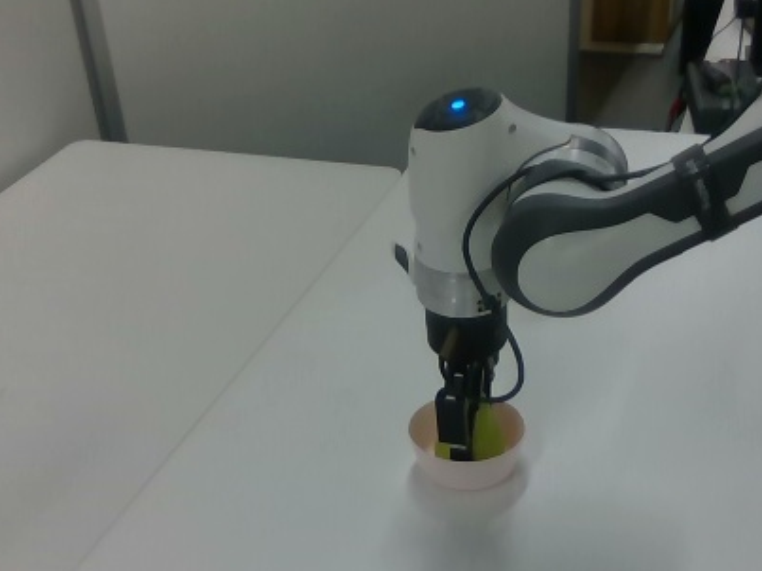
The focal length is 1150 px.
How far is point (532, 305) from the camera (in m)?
0.87
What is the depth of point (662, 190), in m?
0.80
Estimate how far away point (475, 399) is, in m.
1.06
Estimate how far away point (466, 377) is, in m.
1.03
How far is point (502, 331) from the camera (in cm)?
102.2
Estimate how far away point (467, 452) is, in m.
1.09
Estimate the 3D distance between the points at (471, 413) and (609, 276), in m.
0.26
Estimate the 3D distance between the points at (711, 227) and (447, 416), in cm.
31.0
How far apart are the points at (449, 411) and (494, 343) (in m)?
0.07
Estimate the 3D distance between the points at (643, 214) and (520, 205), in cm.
9.3
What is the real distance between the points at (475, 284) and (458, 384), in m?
0.11
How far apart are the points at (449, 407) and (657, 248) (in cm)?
26.3
